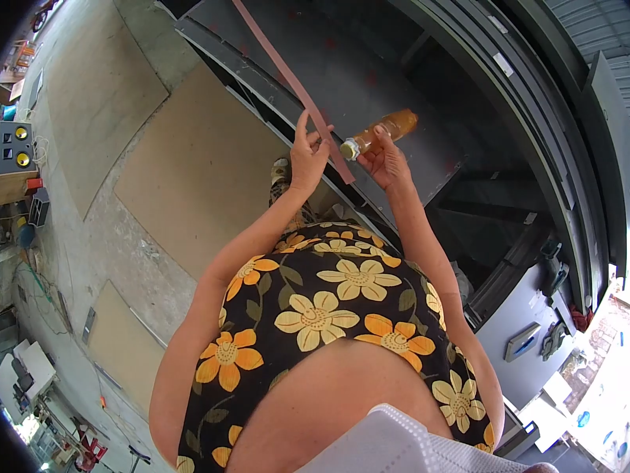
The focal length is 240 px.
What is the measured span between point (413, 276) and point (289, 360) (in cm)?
16.9

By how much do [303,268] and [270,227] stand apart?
149 millimetres

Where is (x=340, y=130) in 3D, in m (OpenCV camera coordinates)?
(0.060, -0.256, 0.551)

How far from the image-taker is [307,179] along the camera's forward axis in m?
0.405

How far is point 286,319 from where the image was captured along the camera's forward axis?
0.695 ft

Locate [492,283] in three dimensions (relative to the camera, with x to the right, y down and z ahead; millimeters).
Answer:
(506, 136, 556)

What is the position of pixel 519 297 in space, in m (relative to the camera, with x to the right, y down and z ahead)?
(0.578, 0.175, 0.497)

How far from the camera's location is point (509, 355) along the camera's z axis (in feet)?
1.671

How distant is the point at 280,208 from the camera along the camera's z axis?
398 mm

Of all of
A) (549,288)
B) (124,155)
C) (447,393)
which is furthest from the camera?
(124,155)

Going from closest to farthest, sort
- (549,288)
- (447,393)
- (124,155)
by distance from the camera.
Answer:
(447,393) → (549,288) → (124,155)

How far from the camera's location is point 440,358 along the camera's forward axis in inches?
7.34

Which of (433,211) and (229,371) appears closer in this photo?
(229,371)

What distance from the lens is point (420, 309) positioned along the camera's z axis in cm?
23.2

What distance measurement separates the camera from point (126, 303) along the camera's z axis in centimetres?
124.9

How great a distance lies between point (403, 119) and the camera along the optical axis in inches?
16.48

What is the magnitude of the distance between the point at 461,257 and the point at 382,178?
1.278 metres

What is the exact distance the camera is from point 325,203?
1246 millimetres

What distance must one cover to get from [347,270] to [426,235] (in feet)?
0.621

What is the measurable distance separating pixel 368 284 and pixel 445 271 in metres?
0.199

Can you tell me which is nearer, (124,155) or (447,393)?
(447,393)

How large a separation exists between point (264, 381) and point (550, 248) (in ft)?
2.383

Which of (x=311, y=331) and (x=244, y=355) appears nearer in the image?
(x=244, y=355)
